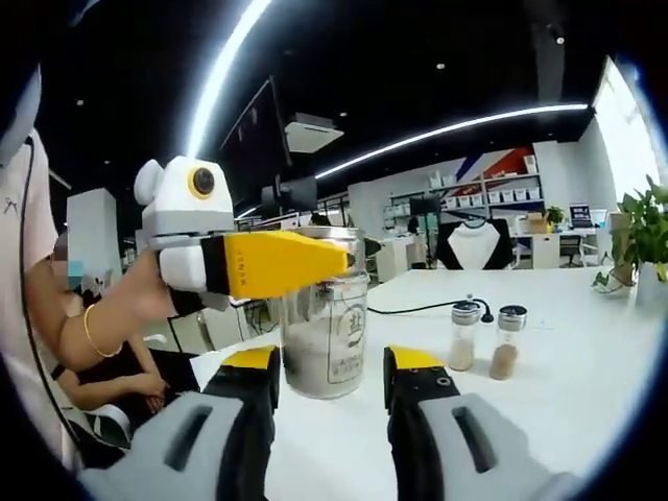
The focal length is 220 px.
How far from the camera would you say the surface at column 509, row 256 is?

87 cm

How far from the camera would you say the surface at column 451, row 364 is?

33 cm

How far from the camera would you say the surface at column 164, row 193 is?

12 cm

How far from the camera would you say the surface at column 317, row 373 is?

10 cm

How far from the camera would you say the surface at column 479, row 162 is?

400 cm

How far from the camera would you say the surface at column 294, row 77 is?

197 cm

